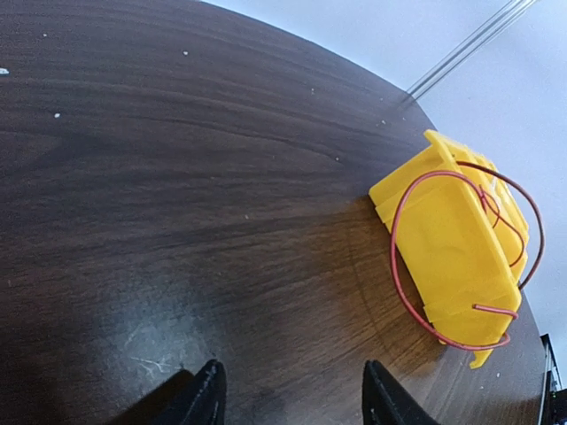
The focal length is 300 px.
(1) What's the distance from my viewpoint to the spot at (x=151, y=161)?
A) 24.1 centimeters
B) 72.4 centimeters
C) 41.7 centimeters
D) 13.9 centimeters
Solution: D
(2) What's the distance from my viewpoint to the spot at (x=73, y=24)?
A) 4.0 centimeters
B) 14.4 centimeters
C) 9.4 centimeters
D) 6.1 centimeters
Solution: B
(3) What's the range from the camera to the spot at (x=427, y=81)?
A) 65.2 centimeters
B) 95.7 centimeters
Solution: A
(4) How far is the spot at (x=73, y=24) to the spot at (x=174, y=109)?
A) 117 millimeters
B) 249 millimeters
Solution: A
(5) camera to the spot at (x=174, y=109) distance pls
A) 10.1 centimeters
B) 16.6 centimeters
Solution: B
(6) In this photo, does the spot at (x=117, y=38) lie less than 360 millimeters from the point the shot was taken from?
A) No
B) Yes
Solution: B
